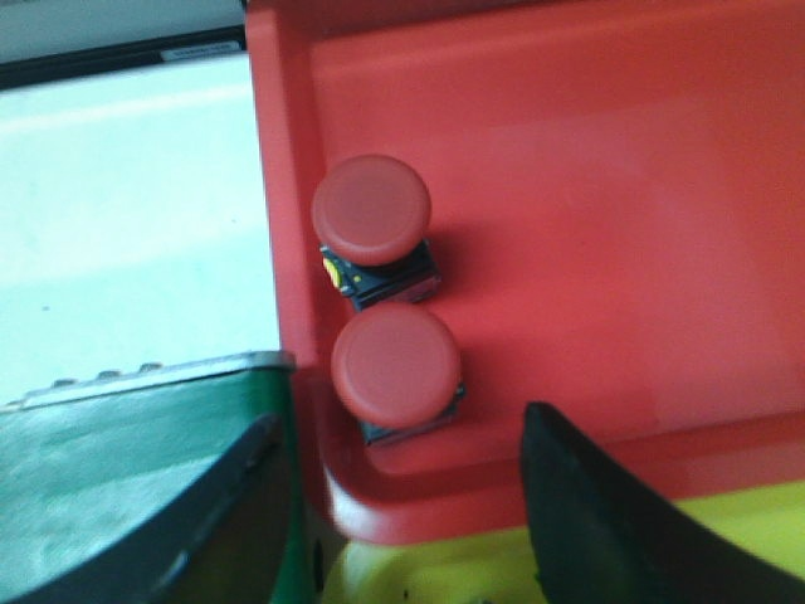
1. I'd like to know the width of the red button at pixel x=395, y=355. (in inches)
The red button at pixel x=395, y=355: about 1.5 in.
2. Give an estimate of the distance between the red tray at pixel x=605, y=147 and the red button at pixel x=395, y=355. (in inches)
That's roughly 6.4 in.
